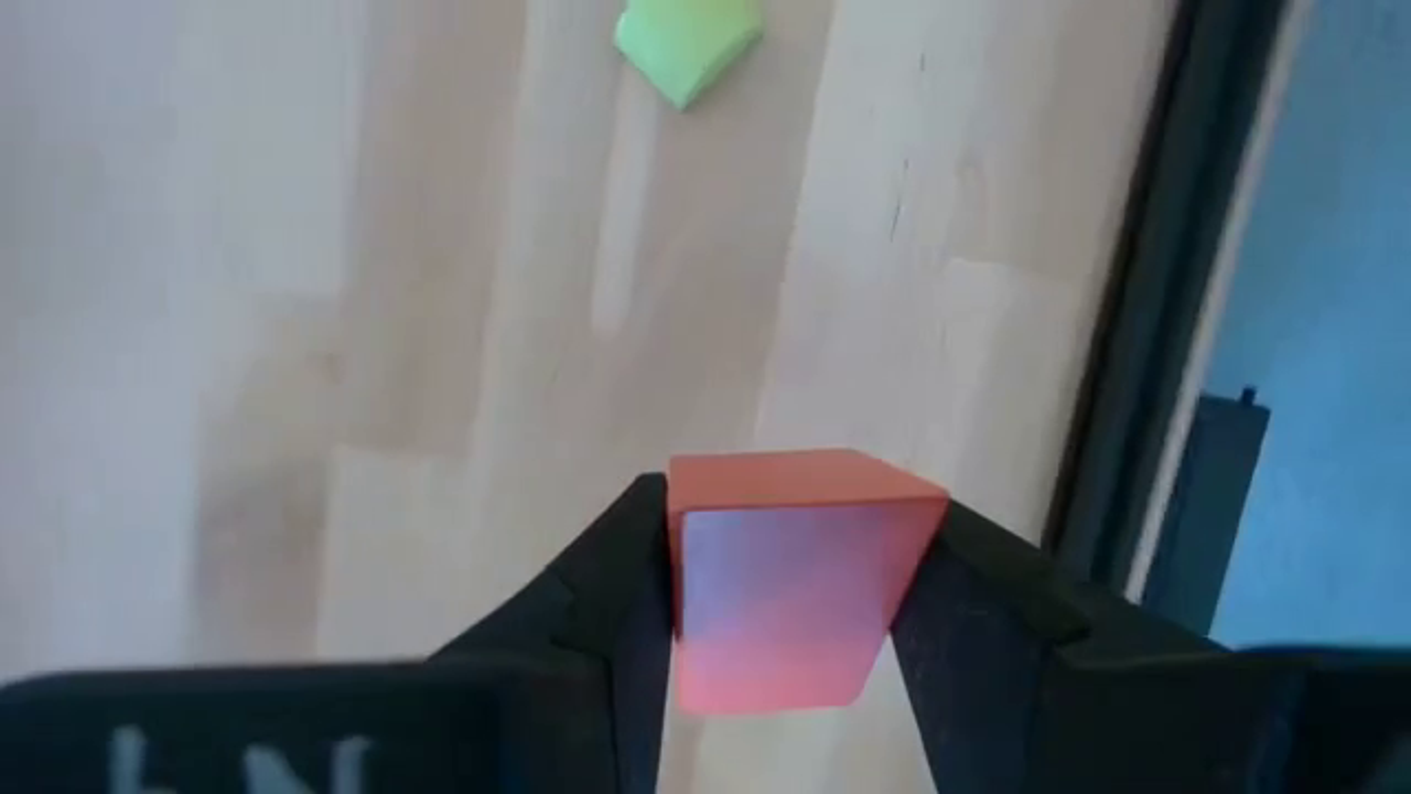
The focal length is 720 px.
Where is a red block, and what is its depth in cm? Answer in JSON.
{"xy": [781, 578], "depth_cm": 8.6}
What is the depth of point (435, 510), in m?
0.246
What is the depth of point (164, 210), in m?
0.236
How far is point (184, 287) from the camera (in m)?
0.240
